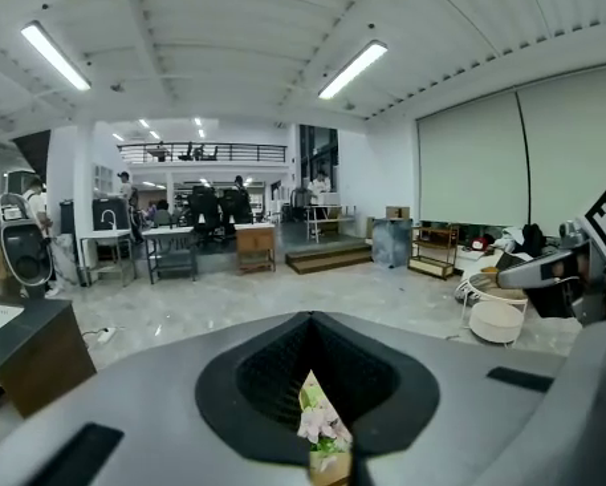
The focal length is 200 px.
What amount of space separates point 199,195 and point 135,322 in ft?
7.519

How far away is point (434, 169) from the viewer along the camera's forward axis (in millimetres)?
2839

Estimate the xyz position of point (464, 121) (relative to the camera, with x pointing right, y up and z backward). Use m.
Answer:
(2.454, 1.759, -2.156)

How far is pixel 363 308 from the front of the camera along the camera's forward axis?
2036mm

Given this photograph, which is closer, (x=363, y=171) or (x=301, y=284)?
(x=301, y=284)

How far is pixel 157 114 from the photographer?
94.97 inches

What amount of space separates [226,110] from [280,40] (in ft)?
5.442

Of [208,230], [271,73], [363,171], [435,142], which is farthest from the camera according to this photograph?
[363,171]

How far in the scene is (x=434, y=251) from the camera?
2.837m

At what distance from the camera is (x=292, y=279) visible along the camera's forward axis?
9.667ft

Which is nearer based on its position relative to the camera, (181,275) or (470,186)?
(470,186)

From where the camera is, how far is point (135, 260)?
2.767 metres

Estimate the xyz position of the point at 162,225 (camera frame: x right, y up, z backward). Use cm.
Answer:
(-241.6, 25.2, -304.6)

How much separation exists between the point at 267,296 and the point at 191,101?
3.220 metres

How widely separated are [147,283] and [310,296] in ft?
7.968

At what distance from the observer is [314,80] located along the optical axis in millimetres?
2240

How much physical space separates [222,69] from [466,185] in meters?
3.853

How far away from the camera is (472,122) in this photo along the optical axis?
205.2 cm

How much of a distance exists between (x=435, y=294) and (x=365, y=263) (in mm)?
1469

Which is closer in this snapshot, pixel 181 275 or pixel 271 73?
pixel 271 73

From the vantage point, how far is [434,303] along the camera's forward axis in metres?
1.949

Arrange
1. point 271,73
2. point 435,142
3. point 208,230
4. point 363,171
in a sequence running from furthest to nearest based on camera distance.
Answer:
point 363,171 → point 208,230 → point 435,142 → point 271,73

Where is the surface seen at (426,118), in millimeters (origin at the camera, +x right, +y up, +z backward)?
(2153, 2101, -2713)
